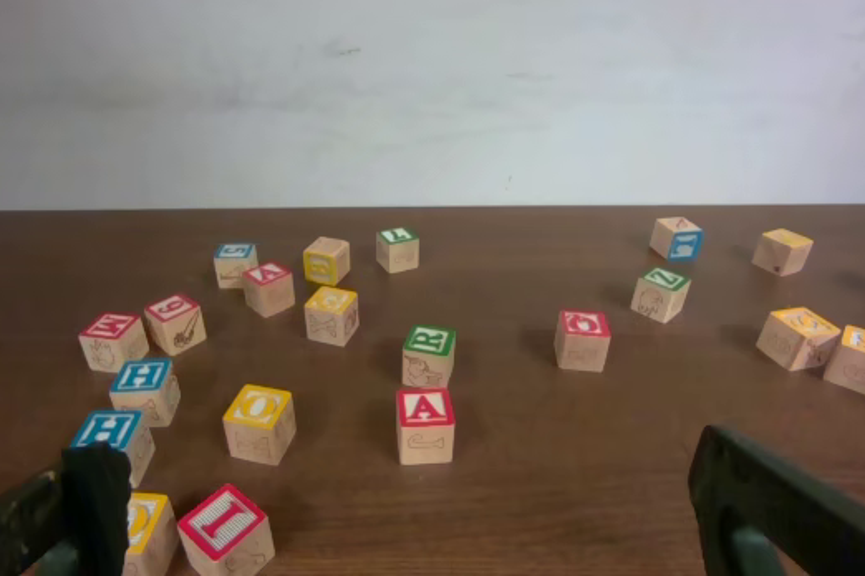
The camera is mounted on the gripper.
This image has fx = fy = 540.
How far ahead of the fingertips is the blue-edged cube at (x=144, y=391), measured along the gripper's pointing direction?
18.0 centimeters
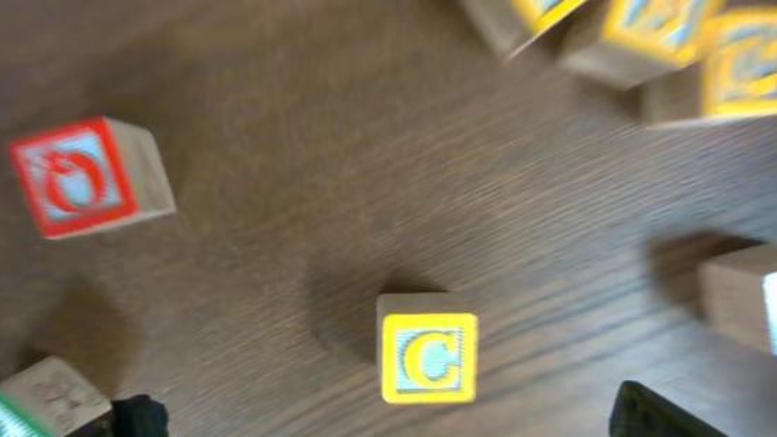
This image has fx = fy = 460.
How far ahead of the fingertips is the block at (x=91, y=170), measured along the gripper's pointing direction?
6.2 centimeters
